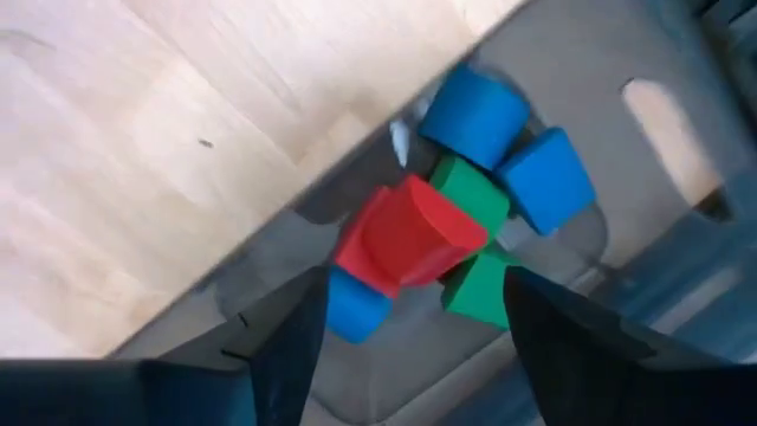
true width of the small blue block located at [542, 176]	3.1 cm
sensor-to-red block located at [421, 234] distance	13.0 cm
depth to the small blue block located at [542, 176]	15.6 cm
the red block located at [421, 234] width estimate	3.4 cm
